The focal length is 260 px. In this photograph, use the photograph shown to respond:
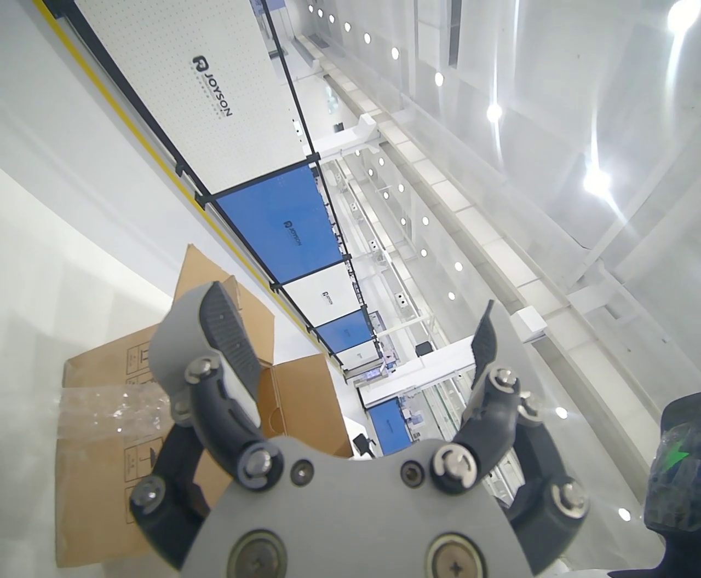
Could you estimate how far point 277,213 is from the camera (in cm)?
274.4

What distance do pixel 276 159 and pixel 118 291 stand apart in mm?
2225

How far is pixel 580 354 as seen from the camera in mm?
5374

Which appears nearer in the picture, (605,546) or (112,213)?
(112,213)

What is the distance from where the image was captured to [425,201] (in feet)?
25.064

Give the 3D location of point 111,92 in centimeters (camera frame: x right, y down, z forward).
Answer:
(-165.8, -132.3, 160.0)

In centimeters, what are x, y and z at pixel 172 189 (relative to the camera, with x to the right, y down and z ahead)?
(-145.3, -77.9, 198.4)

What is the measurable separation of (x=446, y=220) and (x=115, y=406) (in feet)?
25.913

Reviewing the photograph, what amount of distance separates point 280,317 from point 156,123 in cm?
237.1

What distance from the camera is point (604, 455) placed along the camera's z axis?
5193mm

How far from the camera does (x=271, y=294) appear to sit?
348.3cm

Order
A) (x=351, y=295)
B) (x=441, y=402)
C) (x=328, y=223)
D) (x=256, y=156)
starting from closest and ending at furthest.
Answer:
(x=256, y=156)
(x=328, y=223)
(x=351, y=295)
(x=441, y=402)

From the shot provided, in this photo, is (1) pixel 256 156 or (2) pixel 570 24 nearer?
(1) pixel 256 156

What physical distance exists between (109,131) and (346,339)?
4620 millimetres

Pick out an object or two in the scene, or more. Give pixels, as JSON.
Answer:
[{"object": "box", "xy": [163, 416]}]

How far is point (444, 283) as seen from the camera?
7891 mm

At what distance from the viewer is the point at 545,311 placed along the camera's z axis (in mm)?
5779

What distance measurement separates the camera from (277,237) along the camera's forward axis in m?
2.990
